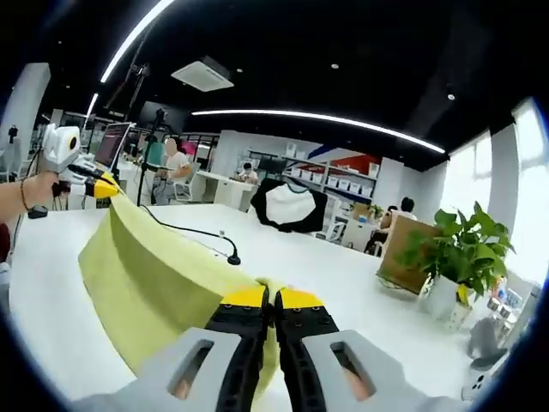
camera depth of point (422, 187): 3611mm
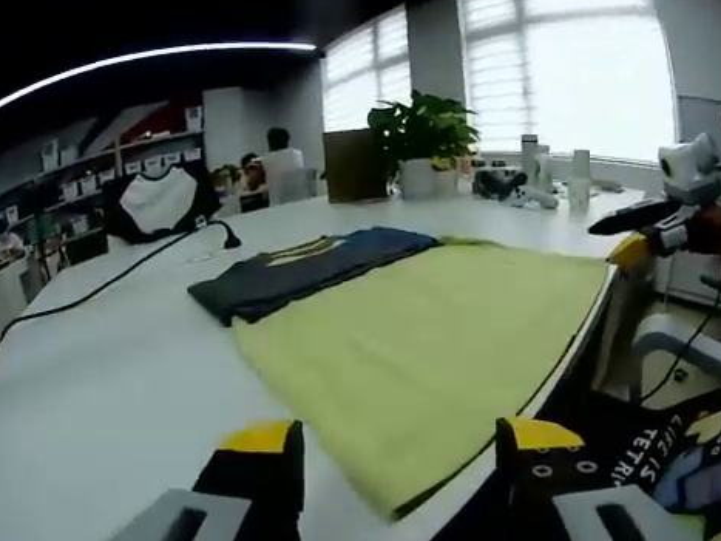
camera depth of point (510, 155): 2284mm
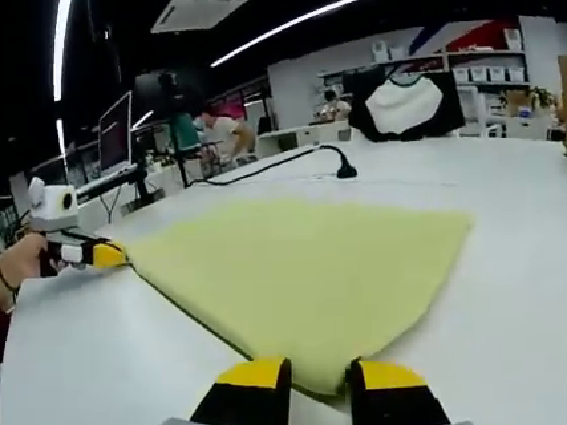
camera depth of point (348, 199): 365mm
